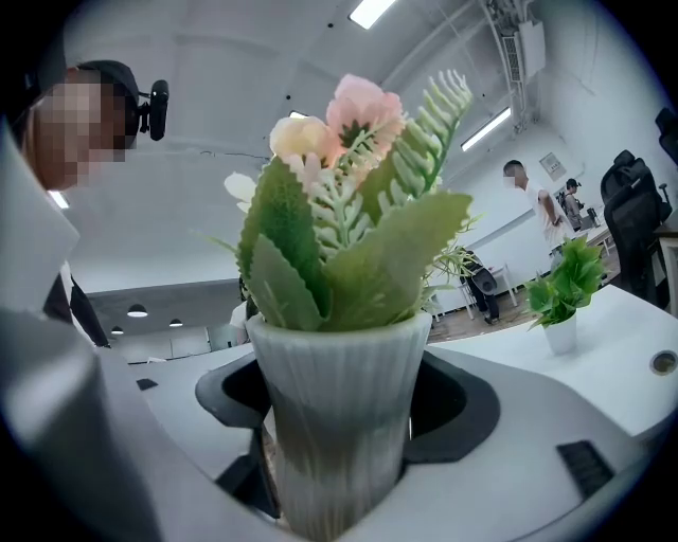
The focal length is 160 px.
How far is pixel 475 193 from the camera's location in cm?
309.2
